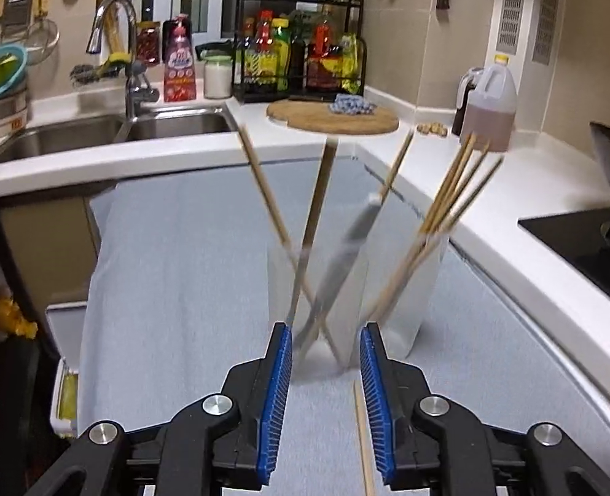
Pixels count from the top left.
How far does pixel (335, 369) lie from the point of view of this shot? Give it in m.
0.347 metres.
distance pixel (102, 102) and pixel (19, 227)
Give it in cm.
59.8 centimetres.
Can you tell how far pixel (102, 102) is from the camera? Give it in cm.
105.3 centimetres.
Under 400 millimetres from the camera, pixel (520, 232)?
Nope.
